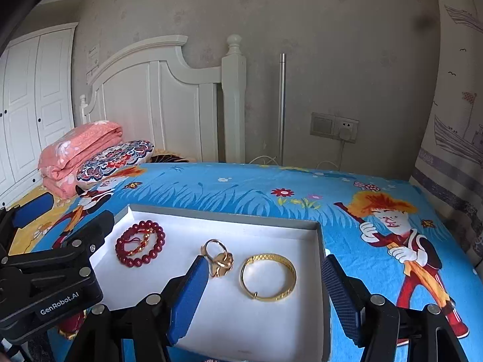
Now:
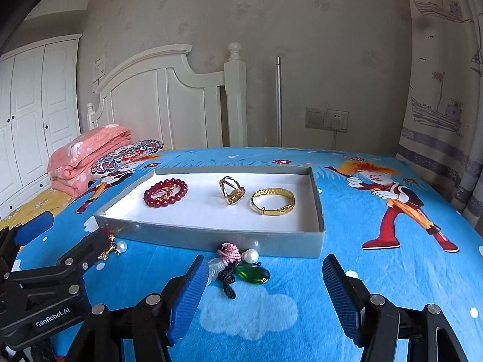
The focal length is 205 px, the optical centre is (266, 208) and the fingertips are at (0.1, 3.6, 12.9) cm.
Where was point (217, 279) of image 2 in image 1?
out of view
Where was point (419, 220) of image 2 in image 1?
[436, 295]
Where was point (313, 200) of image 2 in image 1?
[319, 280]
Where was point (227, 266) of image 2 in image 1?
out of view
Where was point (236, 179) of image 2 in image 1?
[223, 240]
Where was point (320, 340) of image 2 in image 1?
out of view
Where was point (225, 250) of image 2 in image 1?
out of view
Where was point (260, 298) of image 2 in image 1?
out of view
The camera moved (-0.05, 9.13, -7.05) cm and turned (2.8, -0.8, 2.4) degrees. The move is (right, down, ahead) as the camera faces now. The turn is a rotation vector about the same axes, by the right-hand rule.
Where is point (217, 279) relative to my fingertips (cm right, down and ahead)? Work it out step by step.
Match in image 1: out of view, so can't triangulate
Depth ≈ 17.1 cm
Right of the camera ≈ -4.3 cm
Down from the camera ≈ 6.3 cm
From the fingertips = (right, down, depth) - fingertips = (-4.3, 6.3, 17.1) - (0.1, 3.6, 12.9) = (-4.4, 2.7, 4.2) cm
Between the fingers? no
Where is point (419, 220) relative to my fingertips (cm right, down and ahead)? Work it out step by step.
Match in image 1: (436, 295)
Lens distortion: too large to triangulate
Depth ≈ 23.8 cm
Right of the camera ≈ 22.4 cm
Down from the camera ≈ 1.8 cm
From the fingertips = (right, down, depth) - fingertips = (22.4, 1.8, 23.8) - (0.1, 3.6, 12.9) = (22.3, -1.8, 10.9) cm
Between the fingers? no
